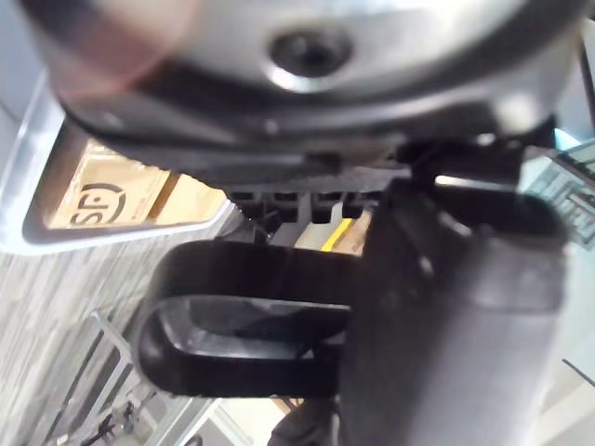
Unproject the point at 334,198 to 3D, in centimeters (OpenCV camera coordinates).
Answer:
(1.0, -1.5, 10.8)

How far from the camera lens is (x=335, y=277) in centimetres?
11.4

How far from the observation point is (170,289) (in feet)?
0.361

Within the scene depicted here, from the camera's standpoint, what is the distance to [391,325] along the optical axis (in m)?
0.055

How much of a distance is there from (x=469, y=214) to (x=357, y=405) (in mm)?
52

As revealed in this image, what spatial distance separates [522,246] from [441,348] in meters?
0.020

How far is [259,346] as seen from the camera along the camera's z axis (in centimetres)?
17.7

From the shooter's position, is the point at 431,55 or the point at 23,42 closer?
the point at 431,55

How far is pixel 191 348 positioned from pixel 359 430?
130 millimetres

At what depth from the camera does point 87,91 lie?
4.5cm

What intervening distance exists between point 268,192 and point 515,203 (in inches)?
2.85

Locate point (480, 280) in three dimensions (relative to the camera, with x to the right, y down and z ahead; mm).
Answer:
(26, 6, 42)

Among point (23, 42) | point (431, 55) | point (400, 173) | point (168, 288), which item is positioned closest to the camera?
point (431, 55)

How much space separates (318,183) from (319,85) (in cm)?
3.8

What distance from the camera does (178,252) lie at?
11.8cm

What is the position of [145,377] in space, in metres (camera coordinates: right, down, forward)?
(-0.085, 0.073, 0.144)

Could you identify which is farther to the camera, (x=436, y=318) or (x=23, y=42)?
(x=23, y=42)

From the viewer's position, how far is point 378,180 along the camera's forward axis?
0.069 metres

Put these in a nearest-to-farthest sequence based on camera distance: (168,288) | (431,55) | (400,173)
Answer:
1. (431,55)
2. (400,173)
3. (168,288)

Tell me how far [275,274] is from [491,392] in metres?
0.081

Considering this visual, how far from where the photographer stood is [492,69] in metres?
0.040

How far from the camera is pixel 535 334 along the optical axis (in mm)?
43

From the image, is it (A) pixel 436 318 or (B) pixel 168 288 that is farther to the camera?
(B) pixel 168 288
